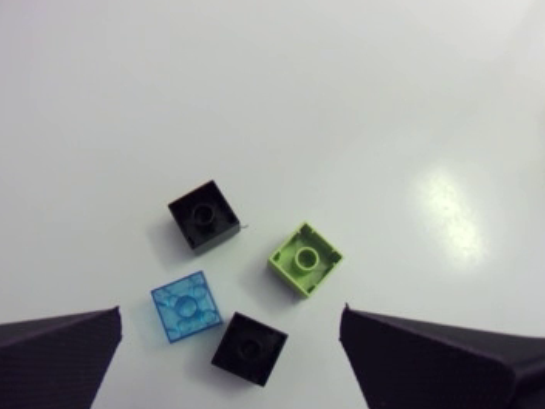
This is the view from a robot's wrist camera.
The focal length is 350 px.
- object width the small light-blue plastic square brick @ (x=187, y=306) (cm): 3.2
